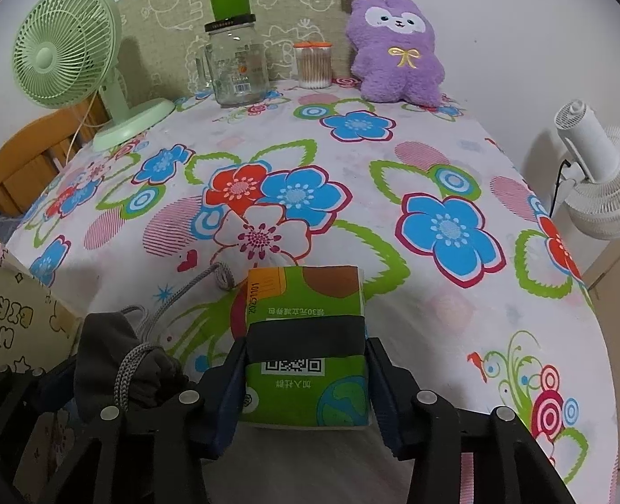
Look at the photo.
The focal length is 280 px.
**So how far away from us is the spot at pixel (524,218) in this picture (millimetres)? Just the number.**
178

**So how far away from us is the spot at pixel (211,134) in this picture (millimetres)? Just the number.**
296

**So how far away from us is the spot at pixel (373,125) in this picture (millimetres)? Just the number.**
279

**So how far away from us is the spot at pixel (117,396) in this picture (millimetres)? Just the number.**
84

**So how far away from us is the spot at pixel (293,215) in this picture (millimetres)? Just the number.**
187

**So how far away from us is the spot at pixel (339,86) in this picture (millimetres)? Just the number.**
388

